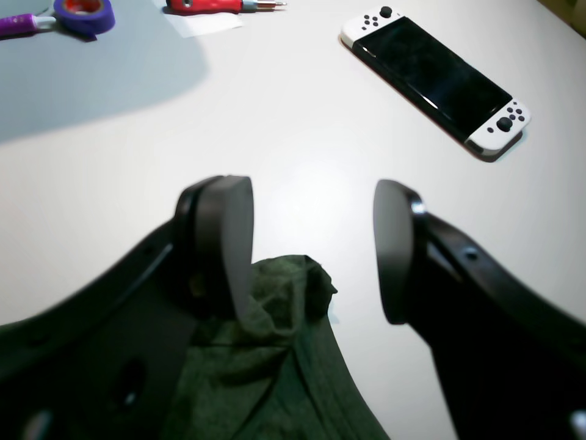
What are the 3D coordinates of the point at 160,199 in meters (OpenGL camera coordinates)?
(-0.105, 0.016, -0.275)

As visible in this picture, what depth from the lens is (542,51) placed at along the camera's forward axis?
504 millimetres

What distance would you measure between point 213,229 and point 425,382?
23.1cm

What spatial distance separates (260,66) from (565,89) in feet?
1.452

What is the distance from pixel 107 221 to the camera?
0.846 feet

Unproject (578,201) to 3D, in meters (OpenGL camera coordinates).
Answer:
(0.329, 0.021, -0.365)

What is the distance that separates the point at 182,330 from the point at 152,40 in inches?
14.73

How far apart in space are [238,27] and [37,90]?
0.221 m

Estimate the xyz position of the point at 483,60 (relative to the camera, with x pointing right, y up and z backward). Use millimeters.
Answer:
(270, 225, -457)

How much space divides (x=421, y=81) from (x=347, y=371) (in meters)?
0.322

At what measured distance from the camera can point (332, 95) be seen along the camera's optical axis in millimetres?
378

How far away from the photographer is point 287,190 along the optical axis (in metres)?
0.303

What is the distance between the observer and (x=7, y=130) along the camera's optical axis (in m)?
0.280

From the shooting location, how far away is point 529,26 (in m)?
0.537

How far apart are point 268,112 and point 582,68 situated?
20.78 inches

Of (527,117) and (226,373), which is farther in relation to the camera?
(527,117)

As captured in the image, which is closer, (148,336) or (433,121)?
(148,336)

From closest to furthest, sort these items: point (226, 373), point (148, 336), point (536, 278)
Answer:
1. point (148, 336)
2. point (226, 373)
3. point (536, 278)

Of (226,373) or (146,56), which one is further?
(146,56)

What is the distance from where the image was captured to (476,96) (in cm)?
37.8

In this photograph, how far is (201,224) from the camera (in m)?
0.083

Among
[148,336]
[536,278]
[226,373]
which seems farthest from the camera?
[536,278]

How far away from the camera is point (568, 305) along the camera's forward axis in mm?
297
